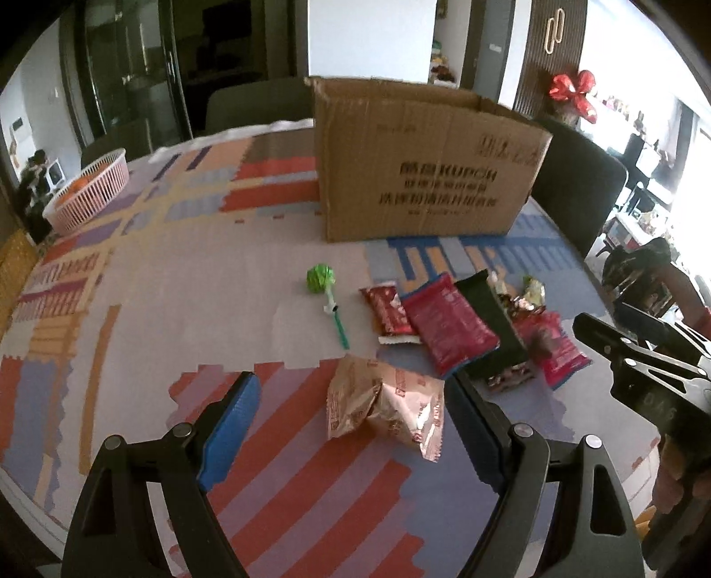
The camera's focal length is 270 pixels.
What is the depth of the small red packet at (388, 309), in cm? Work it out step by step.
True span: about 5.2 cm
Edges: (379, 284), (400, 343)
Span in pixels = sqrt((400 - 379)^2 + (343 - 284)^2) = 63 px
Distance = focal length * true span / span in pixels = 270 * 5.2 / 63 = 22.3 cm
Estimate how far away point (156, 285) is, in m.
0.25
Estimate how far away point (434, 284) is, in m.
0.23
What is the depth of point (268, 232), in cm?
29.4
